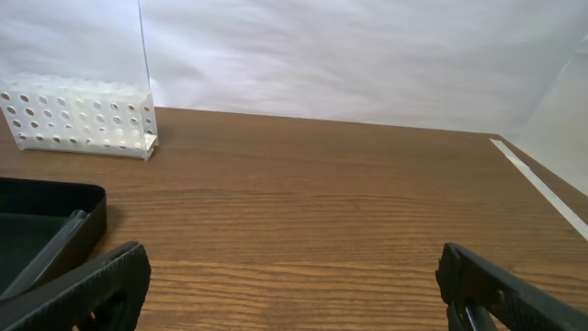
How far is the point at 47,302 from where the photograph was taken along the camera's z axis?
63 millimetres

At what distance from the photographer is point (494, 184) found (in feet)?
1.652

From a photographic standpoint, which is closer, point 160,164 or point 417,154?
point 160,164

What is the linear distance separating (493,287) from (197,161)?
1.413 feet

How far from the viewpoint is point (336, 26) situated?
0.545 metres

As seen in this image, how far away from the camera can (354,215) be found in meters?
0.392

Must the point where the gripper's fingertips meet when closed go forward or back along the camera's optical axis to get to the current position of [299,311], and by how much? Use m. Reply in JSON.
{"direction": "forward", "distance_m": 0.169}

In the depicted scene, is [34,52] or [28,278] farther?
[34,52]

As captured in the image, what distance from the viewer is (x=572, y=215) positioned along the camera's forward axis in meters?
0.454

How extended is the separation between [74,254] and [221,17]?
433 mm

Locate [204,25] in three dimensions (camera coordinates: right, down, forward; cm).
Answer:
(-15.5, -25.2, 52.8)

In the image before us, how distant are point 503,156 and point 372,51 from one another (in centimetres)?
33.8

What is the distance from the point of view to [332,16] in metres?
0.535

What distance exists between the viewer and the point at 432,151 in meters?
0.583

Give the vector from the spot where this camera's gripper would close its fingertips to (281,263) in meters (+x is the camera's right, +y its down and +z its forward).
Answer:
(-0.012, 0.068, 0.213)

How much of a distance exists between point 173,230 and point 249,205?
0.095 meters

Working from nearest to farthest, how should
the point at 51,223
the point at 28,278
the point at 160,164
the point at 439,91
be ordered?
the point at 28,278 → the point at 51,223 → the point at 160,164 → the point at 439,91

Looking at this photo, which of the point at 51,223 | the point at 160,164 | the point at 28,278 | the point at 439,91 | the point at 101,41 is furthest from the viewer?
the point at 439,91

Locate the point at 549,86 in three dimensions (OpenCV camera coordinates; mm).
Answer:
(548, -173, 635)

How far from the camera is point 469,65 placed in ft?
1.971

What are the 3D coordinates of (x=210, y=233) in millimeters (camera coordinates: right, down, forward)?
(-91, 72, 335)

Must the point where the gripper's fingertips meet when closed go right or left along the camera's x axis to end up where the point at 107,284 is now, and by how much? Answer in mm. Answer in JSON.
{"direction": "left", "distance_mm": 49}

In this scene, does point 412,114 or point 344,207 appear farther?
point 412,114

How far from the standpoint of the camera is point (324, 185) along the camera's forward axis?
443 mm

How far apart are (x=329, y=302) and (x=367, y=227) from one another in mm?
124

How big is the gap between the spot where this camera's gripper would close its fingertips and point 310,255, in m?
0.237

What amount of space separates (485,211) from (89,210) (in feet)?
1.678
